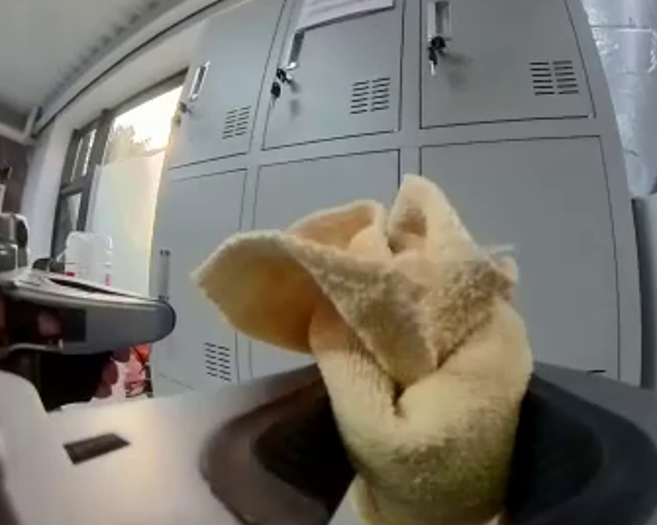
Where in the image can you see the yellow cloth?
[401,345]

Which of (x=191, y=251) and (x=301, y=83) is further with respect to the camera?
(x=191, y=251)

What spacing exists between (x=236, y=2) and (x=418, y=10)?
152.0 cm

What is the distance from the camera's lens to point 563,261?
0.941ft

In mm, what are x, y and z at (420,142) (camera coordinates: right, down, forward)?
(123, -170, 383)

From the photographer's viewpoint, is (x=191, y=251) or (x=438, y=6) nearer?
(x=438, y=6)

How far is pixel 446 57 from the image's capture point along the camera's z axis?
0.365 meters

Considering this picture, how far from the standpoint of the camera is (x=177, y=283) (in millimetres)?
627

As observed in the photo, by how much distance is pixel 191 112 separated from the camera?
65.5 cm

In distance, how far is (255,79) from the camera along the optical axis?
1.832ft

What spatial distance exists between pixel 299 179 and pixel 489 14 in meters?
0.424

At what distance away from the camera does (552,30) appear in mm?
277

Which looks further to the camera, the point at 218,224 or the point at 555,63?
the point at 218,224

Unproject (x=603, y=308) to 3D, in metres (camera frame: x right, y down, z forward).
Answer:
(0.321, 0.074, 0.262)

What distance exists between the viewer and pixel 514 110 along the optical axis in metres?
0.314

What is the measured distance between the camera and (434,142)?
373mm

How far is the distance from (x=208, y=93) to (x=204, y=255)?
14.35 inches

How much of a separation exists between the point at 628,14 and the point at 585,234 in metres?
0.471
